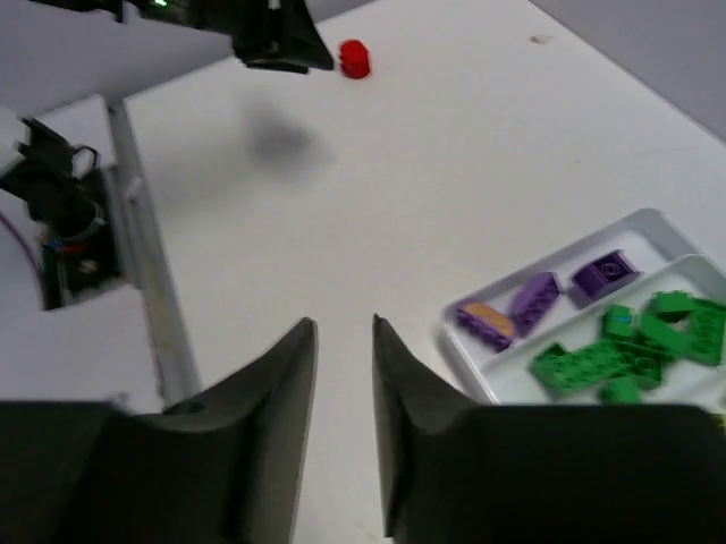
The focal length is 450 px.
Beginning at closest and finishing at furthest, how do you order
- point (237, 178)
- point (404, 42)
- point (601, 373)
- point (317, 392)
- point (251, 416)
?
point (251, 416)
point (601, 373)
point (317, 392)
point (237, 178)
point (404, 42)

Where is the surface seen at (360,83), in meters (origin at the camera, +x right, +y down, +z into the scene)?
(-0.005, -0.309, 0.699)

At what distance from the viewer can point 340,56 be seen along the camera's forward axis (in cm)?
70.0

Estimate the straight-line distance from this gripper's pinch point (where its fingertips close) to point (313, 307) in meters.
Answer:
0.364

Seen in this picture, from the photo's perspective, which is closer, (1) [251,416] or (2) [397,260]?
(1) [251,416]

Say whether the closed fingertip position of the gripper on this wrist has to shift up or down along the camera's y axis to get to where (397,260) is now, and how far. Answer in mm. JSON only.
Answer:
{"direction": "up", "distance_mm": 39}

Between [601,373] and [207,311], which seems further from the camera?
[207,311]

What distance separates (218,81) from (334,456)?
0.642 metres

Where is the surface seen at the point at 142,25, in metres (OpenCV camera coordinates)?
(-0.362, -0.414, 0.718)

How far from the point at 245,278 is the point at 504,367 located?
314mm

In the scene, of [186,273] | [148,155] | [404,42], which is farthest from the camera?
[404,42]

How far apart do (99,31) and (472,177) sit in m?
0.632

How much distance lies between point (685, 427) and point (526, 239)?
0.516 meters

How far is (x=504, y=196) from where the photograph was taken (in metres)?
0.553

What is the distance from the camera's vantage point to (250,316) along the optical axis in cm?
51.4

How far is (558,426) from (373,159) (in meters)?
0.607

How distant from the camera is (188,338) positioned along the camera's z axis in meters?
0.512

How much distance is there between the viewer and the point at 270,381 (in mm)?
91

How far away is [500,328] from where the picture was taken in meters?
0.434

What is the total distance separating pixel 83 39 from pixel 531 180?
720 millimetres

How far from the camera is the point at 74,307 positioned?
549 mm

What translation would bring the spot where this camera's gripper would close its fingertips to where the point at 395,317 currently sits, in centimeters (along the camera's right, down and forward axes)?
(4.1, 2.7, 34.1)

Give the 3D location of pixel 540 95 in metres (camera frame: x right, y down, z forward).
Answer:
(0.254, -0.263, 0.633)

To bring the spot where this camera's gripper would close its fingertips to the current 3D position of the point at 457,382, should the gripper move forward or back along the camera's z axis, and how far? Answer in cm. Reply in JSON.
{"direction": "forward", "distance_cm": 29.7}

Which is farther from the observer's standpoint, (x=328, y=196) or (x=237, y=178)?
(x=237, y=178)

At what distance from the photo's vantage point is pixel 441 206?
0.557 meters

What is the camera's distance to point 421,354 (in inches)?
18.37
